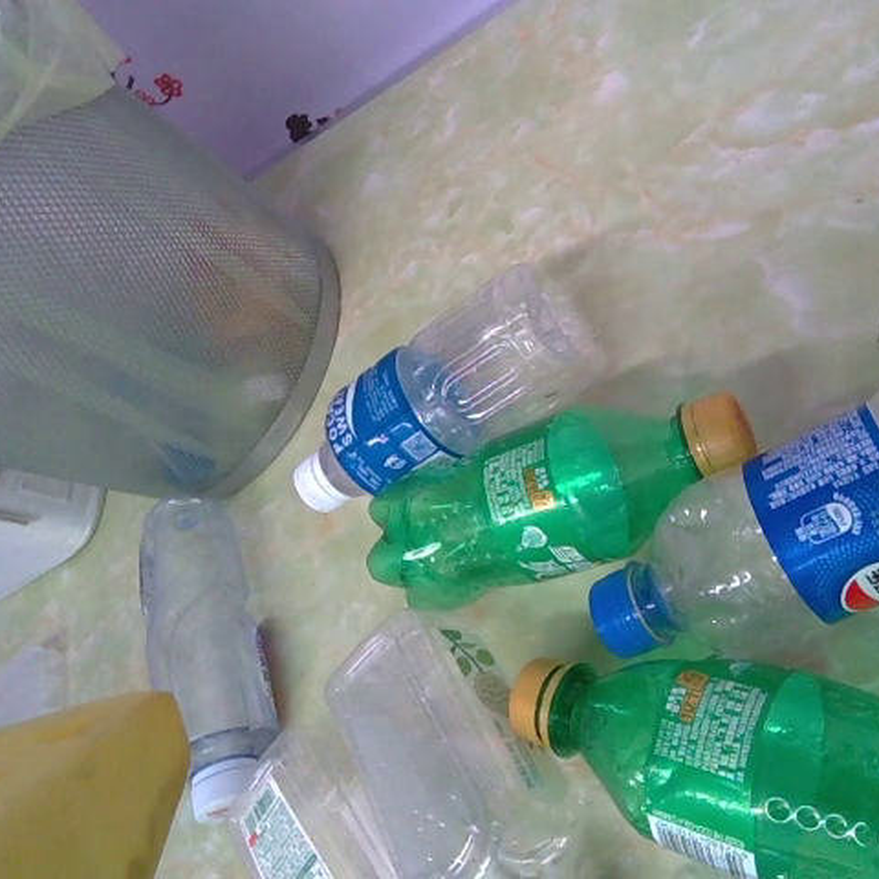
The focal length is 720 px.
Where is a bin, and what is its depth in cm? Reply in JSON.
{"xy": [118, 312], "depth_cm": 34.8}
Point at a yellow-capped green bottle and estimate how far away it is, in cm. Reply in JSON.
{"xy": [759, 760], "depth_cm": 18.6}
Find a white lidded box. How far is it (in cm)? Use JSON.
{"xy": [8, 531], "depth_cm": 51.5}
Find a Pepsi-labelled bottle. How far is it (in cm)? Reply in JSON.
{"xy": [850, 513], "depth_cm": 19.5}
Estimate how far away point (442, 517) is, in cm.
28.1
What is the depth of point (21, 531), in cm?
52.1
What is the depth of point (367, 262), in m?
0.47
